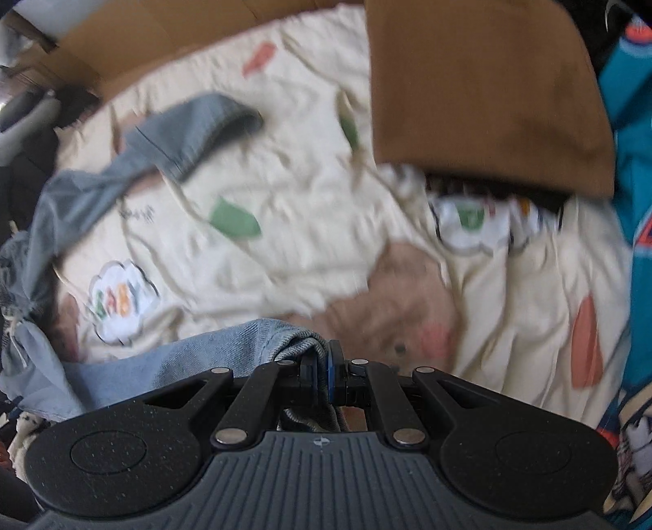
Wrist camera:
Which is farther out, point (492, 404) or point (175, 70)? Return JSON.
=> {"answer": "point (175, 70)"}
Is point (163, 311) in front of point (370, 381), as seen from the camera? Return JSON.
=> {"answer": false}
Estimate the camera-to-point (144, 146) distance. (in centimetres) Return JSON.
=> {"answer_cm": 35.7}
